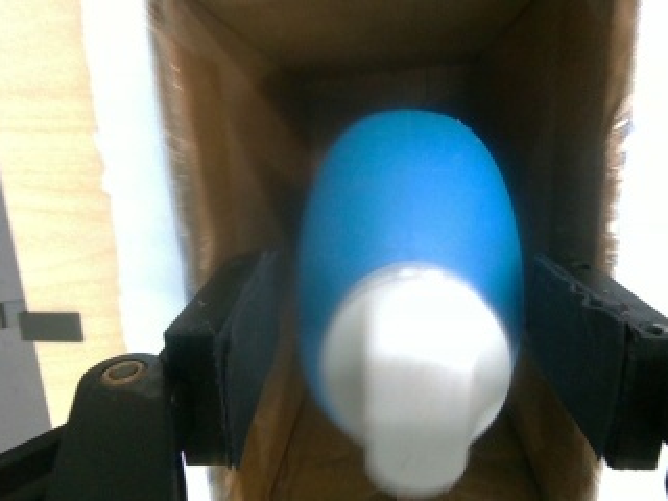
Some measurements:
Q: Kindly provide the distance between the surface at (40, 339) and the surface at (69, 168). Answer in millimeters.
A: 126 mm.
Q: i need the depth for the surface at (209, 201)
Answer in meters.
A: 0.113 m.
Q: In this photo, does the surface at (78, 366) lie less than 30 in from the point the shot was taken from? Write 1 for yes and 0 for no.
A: 1
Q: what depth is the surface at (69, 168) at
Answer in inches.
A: 11.7 in.
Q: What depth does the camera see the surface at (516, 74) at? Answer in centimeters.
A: 15.8 cm.
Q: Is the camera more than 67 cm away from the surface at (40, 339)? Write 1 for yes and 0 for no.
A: 0
